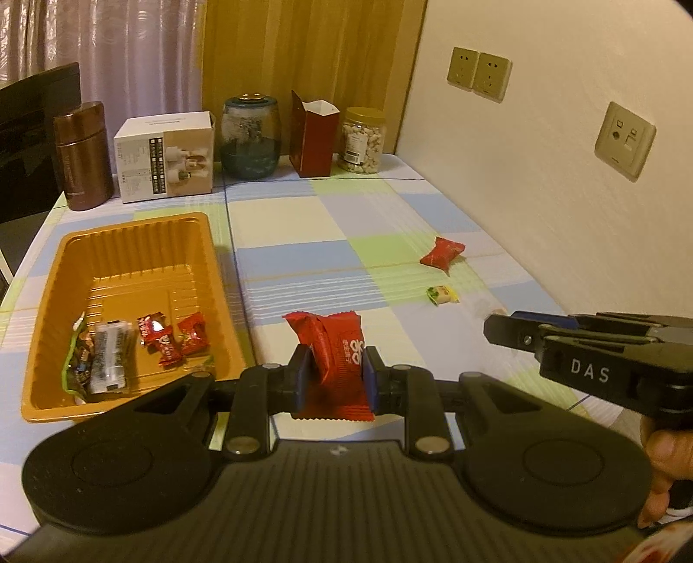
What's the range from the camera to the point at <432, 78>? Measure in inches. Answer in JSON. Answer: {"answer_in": 25}
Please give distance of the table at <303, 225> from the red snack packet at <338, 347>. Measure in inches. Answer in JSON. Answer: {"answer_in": 15}
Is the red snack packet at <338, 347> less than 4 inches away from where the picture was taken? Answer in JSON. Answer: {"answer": false}
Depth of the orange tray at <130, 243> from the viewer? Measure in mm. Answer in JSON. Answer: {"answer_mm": 361}
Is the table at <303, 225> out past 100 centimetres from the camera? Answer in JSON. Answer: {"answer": false}
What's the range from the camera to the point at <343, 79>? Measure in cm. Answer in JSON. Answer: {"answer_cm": 66}
